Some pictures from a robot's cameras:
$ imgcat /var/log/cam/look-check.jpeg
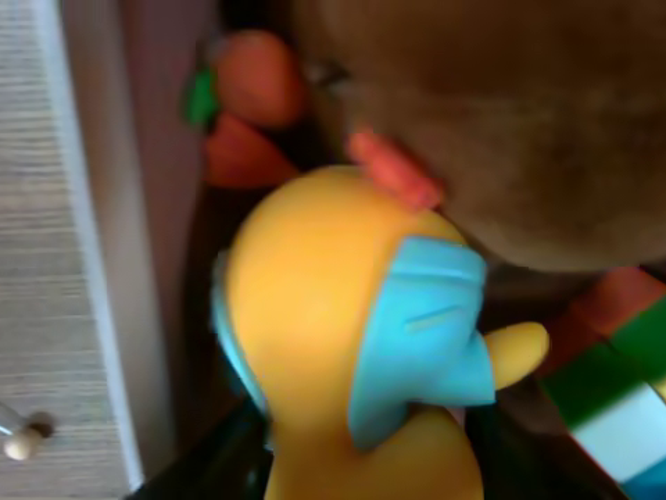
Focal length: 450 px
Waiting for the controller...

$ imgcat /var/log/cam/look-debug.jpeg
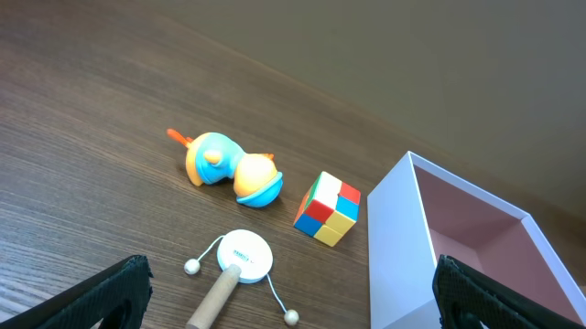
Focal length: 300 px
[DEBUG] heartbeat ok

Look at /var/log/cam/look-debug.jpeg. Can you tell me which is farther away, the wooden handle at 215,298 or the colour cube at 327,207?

the colour cube

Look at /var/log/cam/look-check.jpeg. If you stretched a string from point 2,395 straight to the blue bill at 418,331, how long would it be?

19cm

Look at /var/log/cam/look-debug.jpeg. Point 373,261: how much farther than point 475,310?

25cm

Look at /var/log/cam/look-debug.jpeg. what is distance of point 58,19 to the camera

41cm

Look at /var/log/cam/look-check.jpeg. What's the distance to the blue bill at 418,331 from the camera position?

7cm

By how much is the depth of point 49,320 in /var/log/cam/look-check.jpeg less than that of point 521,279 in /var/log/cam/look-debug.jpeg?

18cm

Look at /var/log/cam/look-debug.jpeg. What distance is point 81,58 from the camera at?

37cm

